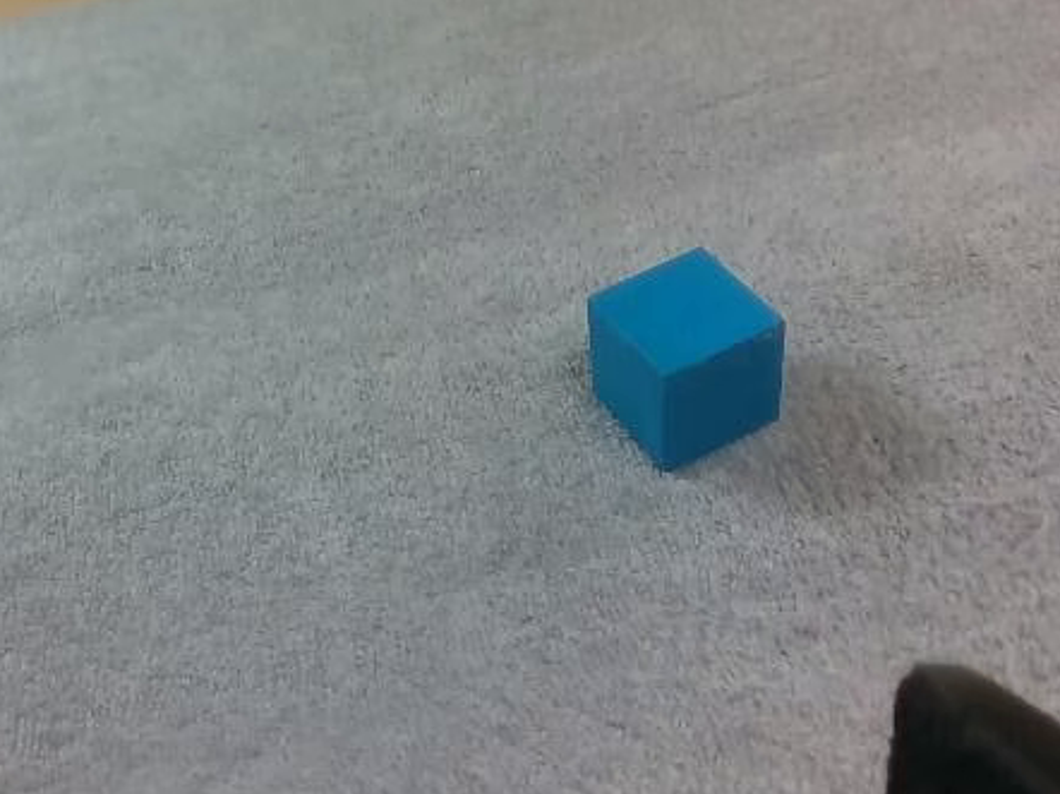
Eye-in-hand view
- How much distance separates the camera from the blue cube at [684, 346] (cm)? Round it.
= 40
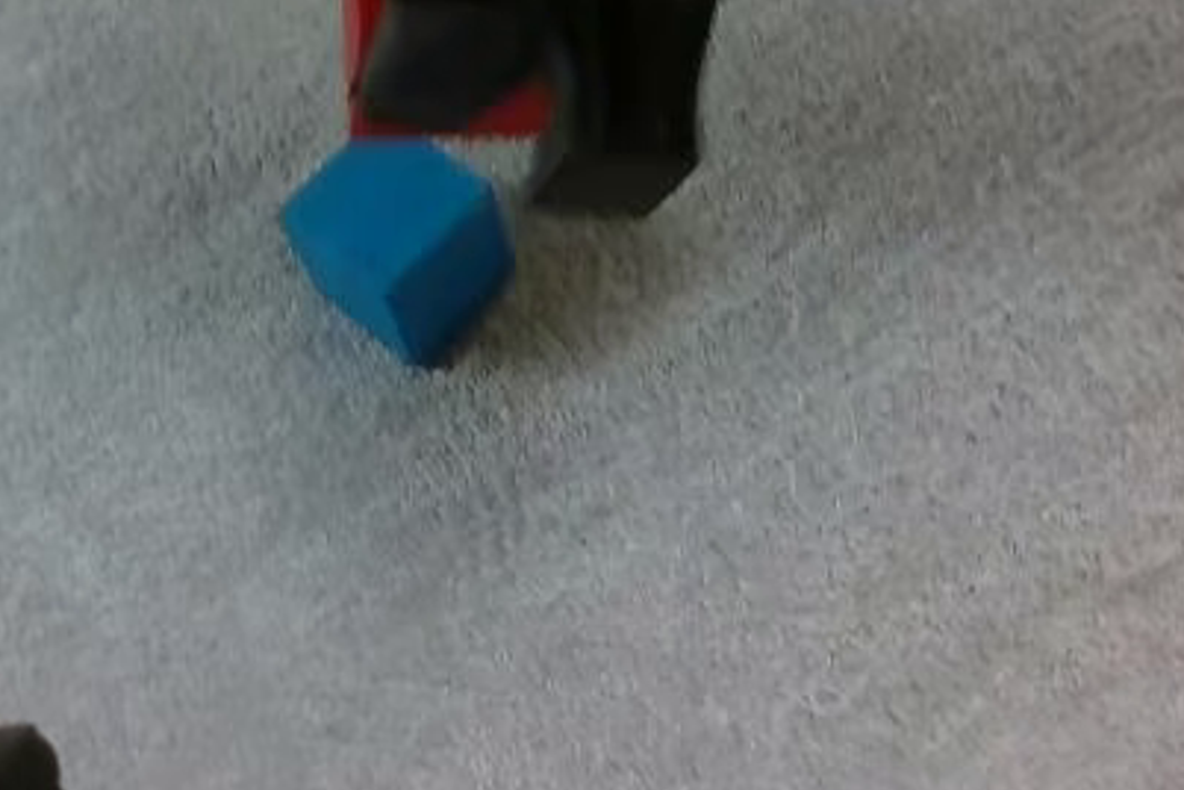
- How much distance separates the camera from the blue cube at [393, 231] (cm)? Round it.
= 44
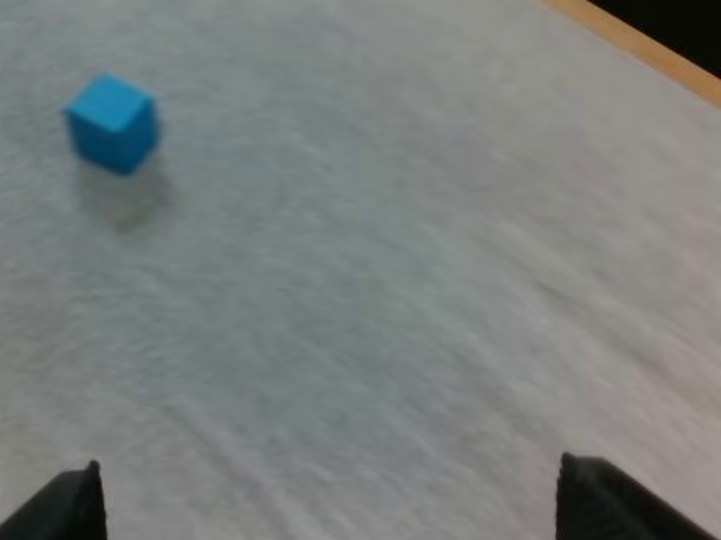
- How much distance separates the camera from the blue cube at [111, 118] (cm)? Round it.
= 52
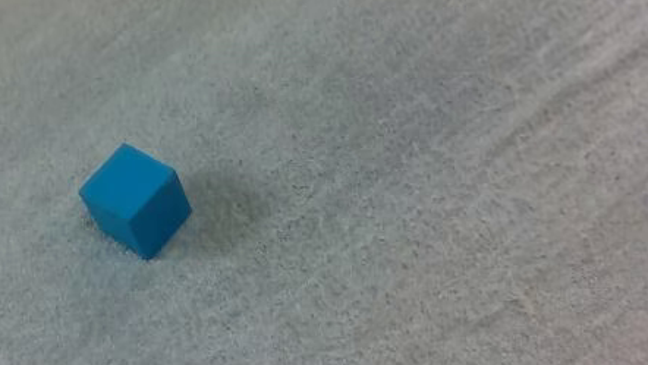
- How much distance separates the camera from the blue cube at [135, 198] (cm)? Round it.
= 47
